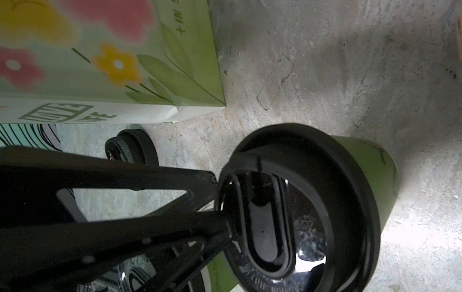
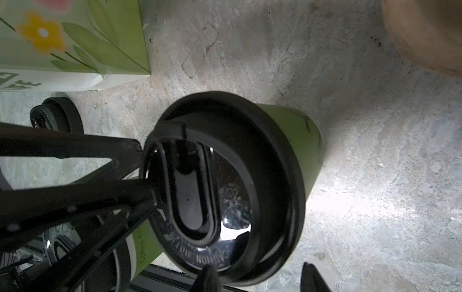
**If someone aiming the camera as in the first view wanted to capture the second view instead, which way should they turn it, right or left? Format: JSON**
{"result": "right"}

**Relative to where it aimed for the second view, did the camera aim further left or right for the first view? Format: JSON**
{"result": "left"}

